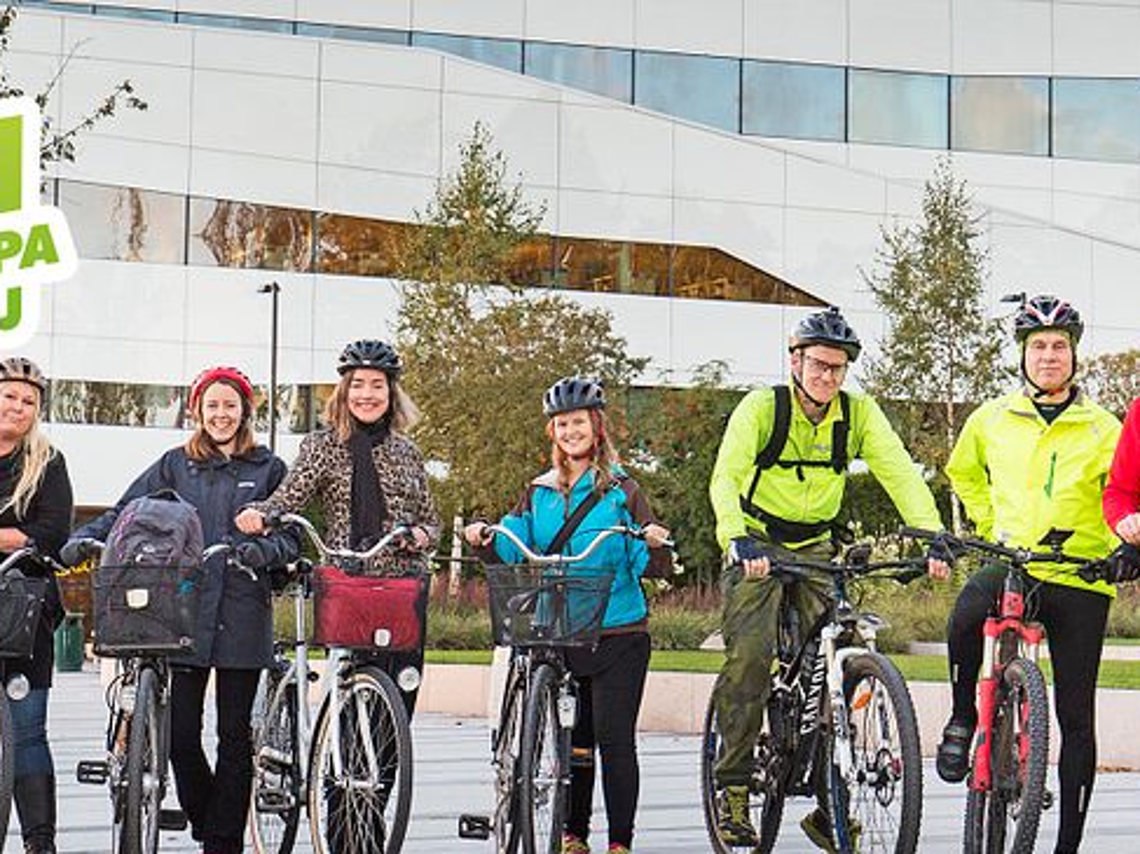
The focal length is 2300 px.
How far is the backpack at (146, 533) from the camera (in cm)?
811.7
